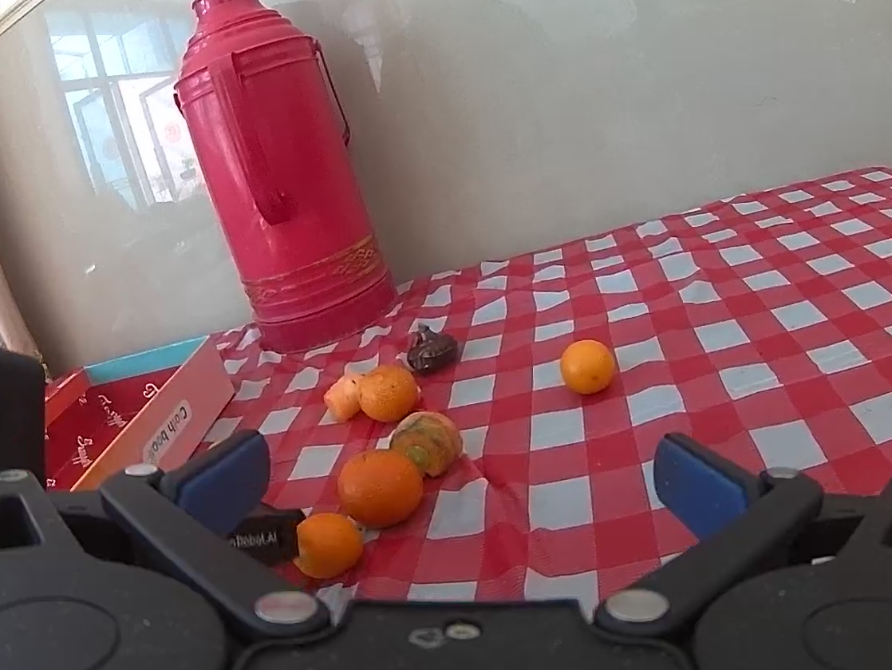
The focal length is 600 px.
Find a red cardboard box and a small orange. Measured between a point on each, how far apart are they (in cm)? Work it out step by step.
Red cardboard box: pixel (152, 404), depth ≈ 37.0 cm
Small orange: pixel (379, 484), depth ≈ 27.1 cm
Difference in the image plane ≈ 17.8 cm
Depth difference = 37.0 − 27.1 = 9.9 cm
Straight-line distance = √(difference in the image plane² + depth difference²) = √(17.8² + 9.9²) = 20.4 cm
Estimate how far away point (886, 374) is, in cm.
25.4
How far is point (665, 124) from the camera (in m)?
0.596
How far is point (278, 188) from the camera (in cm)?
50.0
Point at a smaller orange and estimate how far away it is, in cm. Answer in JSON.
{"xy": [329, 541], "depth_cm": 25.2}
